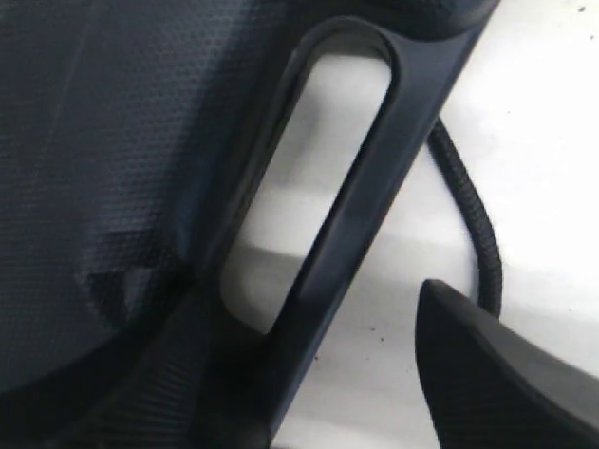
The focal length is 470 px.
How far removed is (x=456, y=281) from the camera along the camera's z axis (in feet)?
0.51

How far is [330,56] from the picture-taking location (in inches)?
5.97

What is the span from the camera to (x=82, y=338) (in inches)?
4.28

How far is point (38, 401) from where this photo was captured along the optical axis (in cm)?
6.4

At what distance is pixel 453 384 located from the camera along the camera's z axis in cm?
9.8

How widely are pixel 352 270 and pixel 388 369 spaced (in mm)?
54

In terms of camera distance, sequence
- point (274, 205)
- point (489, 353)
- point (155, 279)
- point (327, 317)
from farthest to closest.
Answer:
point (274, 205), point (327, 317), point (155, 279), point (489, 353)

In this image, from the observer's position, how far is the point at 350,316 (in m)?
0.16

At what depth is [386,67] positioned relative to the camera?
150mm

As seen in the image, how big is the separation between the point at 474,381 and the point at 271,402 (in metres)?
0.07

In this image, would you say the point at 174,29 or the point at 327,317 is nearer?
the point at 174,29

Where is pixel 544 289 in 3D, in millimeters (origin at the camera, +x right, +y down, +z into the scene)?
(78, 21, 151)

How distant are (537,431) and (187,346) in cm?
6.7

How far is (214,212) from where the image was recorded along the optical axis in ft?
0.35

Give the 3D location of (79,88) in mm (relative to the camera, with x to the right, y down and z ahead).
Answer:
(-49, -30, 104)

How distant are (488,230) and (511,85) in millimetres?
46

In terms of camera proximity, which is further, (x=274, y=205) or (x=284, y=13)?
(x=274, y=205)
